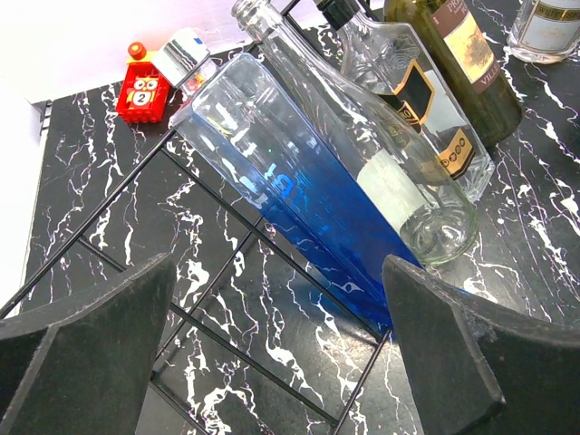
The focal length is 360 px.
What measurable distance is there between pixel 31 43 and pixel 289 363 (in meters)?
0.63

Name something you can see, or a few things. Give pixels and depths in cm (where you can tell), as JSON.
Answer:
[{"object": "wine rack", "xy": [253, 363]}, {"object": "blue bottle", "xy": [299, 190], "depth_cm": 25.7}]

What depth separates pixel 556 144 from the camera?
17.32 inches

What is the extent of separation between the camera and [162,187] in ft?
1.66

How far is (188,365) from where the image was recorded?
38.2 centimetres

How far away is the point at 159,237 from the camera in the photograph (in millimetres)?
466

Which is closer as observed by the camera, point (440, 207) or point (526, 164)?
point (440, 207)

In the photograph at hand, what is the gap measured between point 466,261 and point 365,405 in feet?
0.62

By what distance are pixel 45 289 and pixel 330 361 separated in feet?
1.22

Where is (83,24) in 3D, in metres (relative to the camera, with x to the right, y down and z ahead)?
(-0.318, -0.312, 0.559)

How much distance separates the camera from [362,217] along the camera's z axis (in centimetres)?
28.8

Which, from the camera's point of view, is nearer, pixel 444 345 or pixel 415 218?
pixel 444 345

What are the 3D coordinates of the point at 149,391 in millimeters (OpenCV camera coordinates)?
(-143, 182, 375)

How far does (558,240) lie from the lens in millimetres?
384

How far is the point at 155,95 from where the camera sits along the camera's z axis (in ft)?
1.83

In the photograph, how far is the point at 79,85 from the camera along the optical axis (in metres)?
0.64

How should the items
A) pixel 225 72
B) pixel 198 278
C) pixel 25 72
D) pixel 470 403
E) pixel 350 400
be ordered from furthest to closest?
1. pixel 25 72
2. pixel 198 278
3. pixel 350 400
4. pixel 225 72
5. pixel 470 403

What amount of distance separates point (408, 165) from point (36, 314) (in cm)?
34.6
